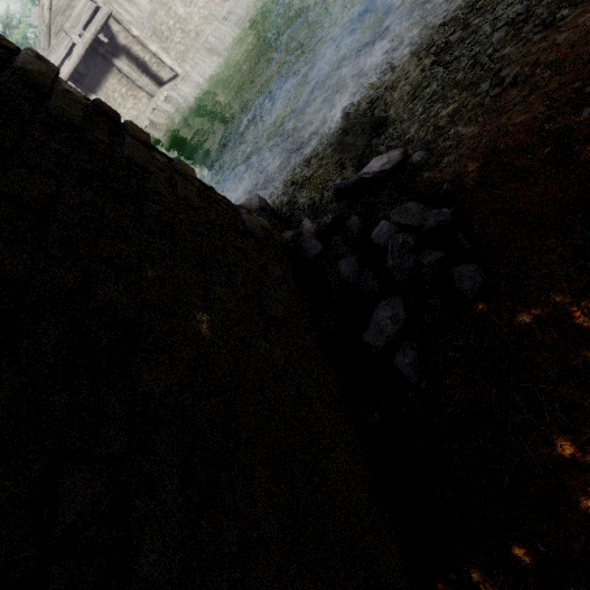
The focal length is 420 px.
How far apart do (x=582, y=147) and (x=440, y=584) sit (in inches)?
184

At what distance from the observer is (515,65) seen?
6.31m

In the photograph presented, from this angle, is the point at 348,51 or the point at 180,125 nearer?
the point at 348,51

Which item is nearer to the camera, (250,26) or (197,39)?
(250,26)

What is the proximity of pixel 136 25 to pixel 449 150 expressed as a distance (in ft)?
77.3

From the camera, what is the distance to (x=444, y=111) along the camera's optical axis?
7173 mm

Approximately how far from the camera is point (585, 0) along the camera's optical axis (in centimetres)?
583

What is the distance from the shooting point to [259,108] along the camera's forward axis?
53.1 ft

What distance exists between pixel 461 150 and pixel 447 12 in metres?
5.13

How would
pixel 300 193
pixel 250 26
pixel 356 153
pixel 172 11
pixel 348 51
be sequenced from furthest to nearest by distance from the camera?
pixel 172 11 > pixel 250 26 > pixel 348 51 > pixel 300 193 > pixel 356 153

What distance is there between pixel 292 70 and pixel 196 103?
28.9 ft

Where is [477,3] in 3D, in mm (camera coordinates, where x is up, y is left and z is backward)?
(5990, -3689, -8214)

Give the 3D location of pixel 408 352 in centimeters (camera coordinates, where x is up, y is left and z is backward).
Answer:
(-63, -132, -521)

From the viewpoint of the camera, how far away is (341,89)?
11.6m

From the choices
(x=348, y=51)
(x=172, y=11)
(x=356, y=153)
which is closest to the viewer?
(x=356, y=153)

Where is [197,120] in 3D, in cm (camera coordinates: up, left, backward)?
(949, 529, -2108)

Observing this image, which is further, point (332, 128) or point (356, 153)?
point (332, 128)

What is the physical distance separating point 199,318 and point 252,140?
517 inches

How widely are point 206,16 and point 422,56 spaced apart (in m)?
20.2

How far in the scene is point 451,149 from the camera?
21.3ft

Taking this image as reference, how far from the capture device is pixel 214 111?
19.9 metres

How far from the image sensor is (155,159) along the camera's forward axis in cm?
507

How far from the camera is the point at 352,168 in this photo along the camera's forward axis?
8735 millimetres
